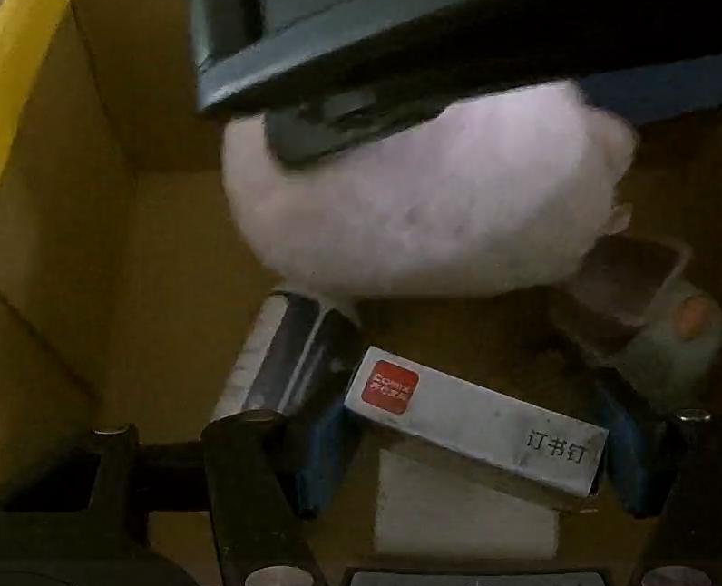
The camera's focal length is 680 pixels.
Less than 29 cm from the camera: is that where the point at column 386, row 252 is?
yep

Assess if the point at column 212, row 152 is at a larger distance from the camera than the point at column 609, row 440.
yep

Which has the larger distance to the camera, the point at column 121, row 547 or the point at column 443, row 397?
the point at column 443, row 397

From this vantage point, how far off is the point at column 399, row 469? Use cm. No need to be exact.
18 cm

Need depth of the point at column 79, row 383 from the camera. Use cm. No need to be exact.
20 cm

